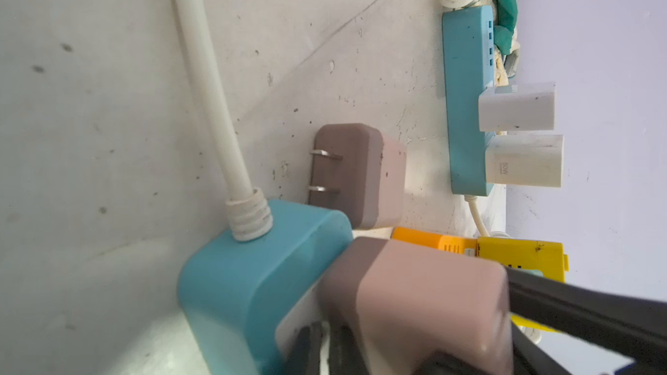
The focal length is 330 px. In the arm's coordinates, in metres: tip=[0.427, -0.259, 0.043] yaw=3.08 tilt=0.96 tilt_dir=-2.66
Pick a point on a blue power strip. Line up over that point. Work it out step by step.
Blue power strip: pixel (251, 276)
Going straight down, the gripper lands at: (326, 345)
Gap right in the picture: about -0.018 m
Gap up in the picture: about 0.023 m
Picture right, in the arm's axes = (cos(yaw), sin(yaw)) = (cos(3.08), sin(3.08)) = (-0.998, 0.062)
Picture up, in the arm's axes = (-sin(yaw), cos(yaw)) = (-0.062, -0.998)
Move = gap right * picture right + gap up * picture up = -0.018 * (-0.998, 0.062) + 0.023 * (-0.062, -0.998) = (0.017, -0.024) m
Target = tip + move = (0.427, -0.259) + (0.017, -0.024) = (0.444, -0.283) m
Length of the move = sqrt(0.017^2 + (-0.024)^2) = 0.029 m
Lined up before moving (within 0.02 m)? 0.029 >= 0.02, so no
